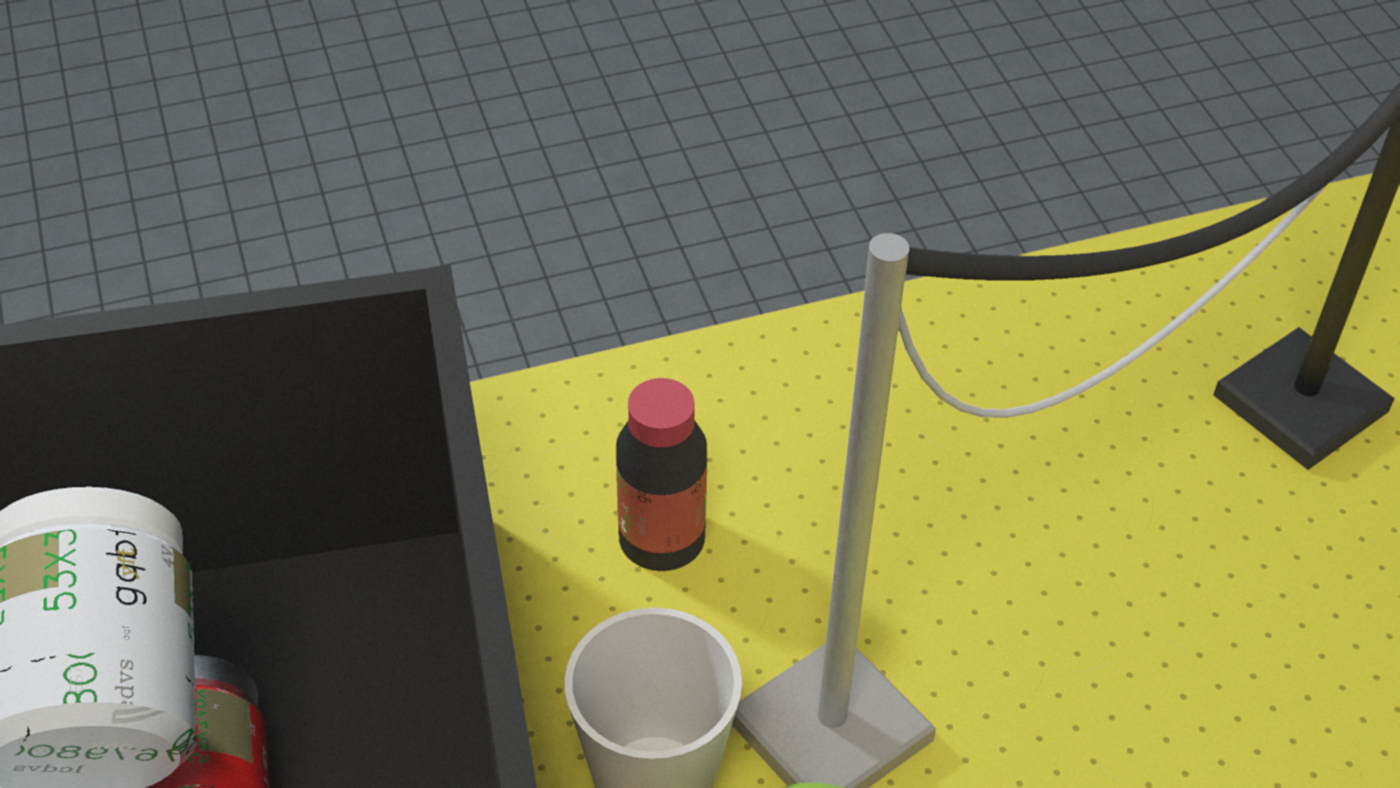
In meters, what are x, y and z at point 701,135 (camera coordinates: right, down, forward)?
(0.002, -0.318, 2.338)

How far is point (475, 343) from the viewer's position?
2103 mm

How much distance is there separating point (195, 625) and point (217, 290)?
1.33 meters

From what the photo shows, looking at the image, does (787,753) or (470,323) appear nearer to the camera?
(787,753)

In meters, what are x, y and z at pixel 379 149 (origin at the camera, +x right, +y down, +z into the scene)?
(-0.390, -0.298, 2.313)

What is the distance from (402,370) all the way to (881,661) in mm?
256

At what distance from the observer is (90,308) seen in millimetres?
2131

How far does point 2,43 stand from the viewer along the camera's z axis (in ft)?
8.00

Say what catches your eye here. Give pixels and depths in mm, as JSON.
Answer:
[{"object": "bottle", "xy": [661, 477], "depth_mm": 853}, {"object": "jar", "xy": [94, 642], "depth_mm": 661}]

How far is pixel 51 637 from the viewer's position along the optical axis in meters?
0.66

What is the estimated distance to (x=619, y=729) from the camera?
2.716ft

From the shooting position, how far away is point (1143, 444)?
3.153 feet

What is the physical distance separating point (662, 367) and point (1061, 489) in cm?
21.4

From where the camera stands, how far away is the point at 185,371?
2.617 feet

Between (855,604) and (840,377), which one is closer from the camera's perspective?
(855,604)

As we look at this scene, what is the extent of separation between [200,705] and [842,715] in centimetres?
27.1

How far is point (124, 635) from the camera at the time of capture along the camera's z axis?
66.8 centimetres

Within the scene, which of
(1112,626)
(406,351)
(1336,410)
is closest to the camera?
(406,351)
